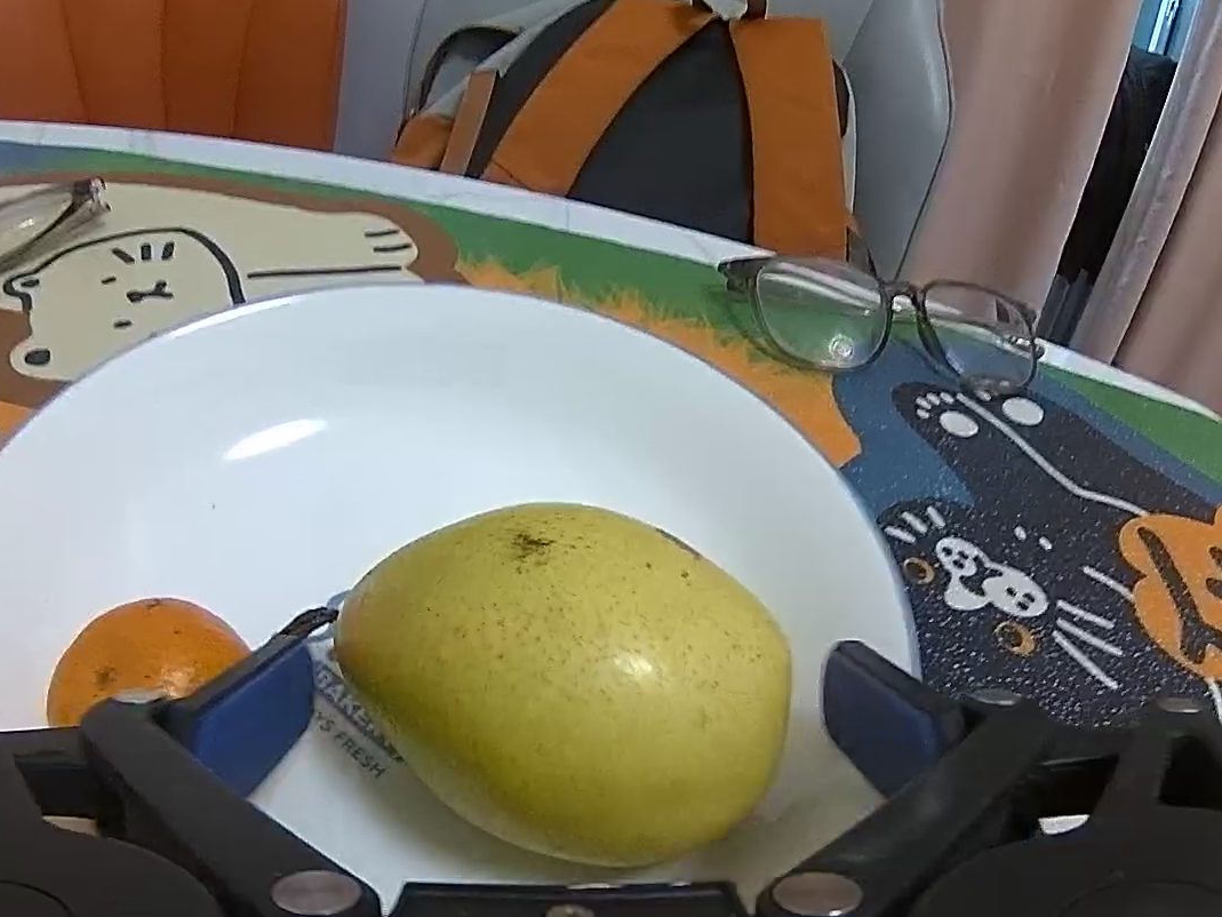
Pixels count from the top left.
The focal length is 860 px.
true width of the yellow-green pear seen at [569, 672] = 7 cm
the white plate seen at [318, 329] range from camera = 23 cm
est. distance the white plate seen at [318, 329] to the small mandarin seen at [146, 650] = 12 cm
the yellow-green pear seen at [569, 672] camera range = 12 cm
